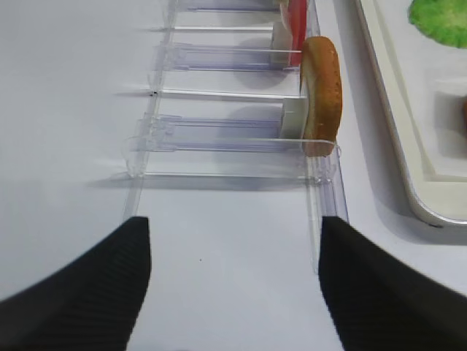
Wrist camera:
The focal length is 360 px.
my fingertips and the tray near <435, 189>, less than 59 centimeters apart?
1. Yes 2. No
1.
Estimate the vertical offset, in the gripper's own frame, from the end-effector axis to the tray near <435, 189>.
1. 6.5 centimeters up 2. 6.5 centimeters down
2.
